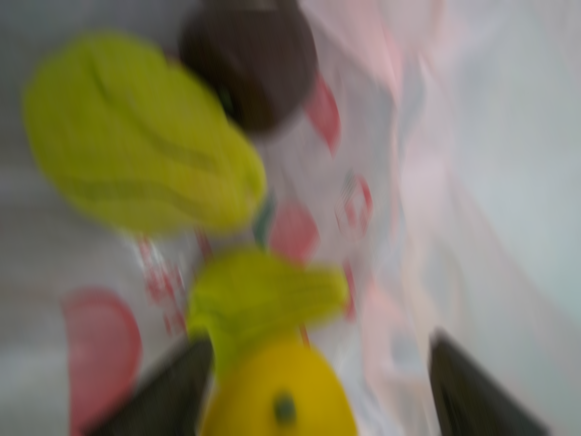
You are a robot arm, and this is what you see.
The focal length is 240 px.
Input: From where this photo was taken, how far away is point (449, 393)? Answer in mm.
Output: It's about 76 millimeters away.
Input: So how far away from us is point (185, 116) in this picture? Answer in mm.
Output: The depth is 78 millimeters.
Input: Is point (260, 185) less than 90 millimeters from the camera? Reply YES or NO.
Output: YES
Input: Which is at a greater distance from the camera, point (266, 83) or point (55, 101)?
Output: Point (266, 83) is further.
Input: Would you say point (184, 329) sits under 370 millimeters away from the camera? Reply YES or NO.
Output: YES
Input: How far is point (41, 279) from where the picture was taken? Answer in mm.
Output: 122 millimeters.
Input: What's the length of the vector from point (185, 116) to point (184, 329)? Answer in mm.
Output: My estimate is 127 millimeters.
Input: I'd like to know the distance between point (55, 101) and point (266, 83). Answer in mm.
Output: roughly 70 millimeters
